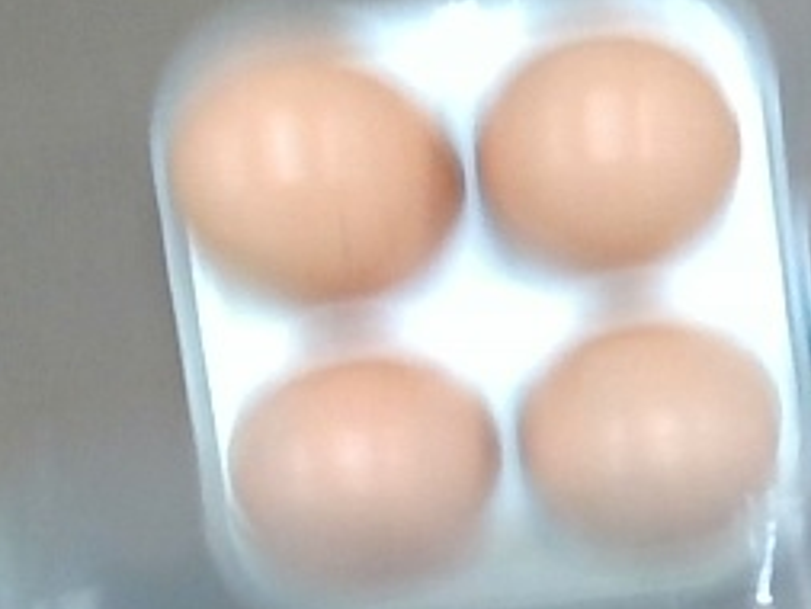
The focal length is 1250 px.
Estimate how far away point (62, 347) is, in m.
0.233
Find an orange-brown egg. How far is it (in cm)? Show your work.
Location: (315, 181)
Endpoints: (180, 112), (441, 242)
Span in the image = sqrt((441 - 180)^2 + (242 - 112)^2) = 292 px
True span: about 4.6 cm
Depth = focal length * true span / span in the image = 1250 * 4.6 / 292 = 19.7 cm
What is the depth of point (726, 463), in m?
0.186
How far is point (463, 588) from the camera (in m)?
0.204
